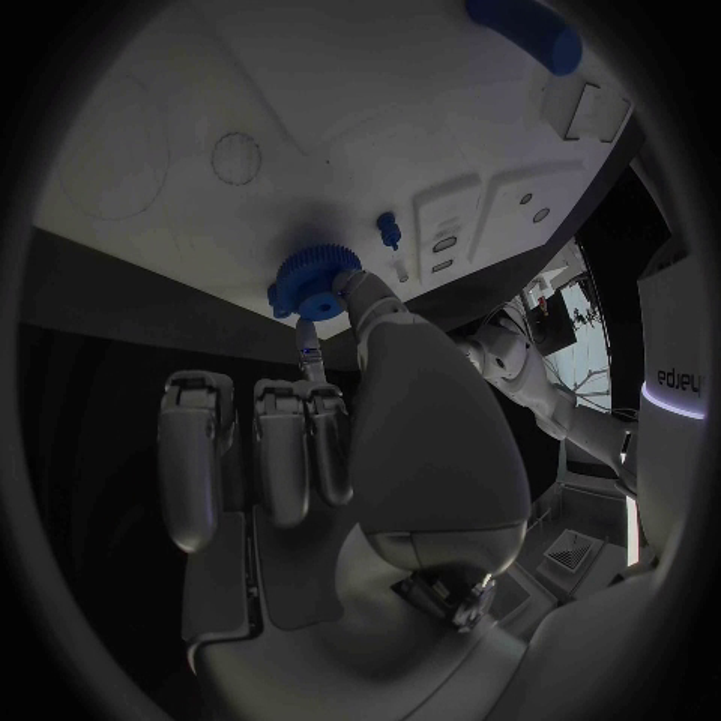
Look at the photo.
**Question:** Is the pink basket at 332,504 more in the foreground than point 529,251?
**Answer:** Not in the image.

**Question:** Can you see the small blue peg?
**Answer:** Yes.

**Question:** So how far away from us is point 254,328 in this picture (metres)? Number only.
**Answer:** 0.217

